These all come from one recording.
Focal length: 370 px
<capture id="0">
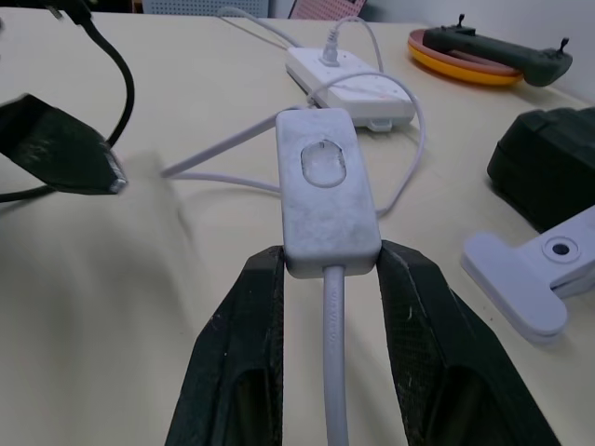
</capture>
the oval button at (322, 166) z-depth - 4 in.
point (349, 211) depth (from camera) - 4 in.
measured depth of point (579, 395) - 7 in.
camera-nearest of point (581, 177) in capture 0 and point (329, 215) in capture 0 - Point (329, 215) in capture 0.
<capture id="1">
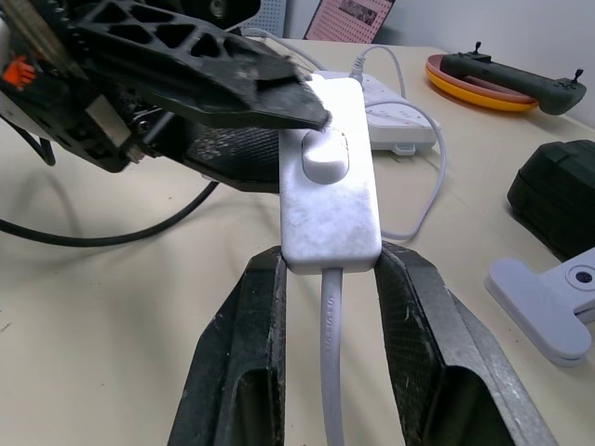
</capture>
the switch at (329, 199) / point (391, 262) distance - 1 in.
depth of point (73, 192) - 10 in.
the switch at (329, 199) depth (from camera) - 4 in.
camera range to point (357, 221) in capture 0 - 4 in.
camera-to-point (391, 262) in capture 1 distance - 3 in.
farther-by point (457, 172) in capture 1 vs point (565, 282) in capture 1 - 6 in.
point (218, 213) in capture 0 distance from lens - 10 in.
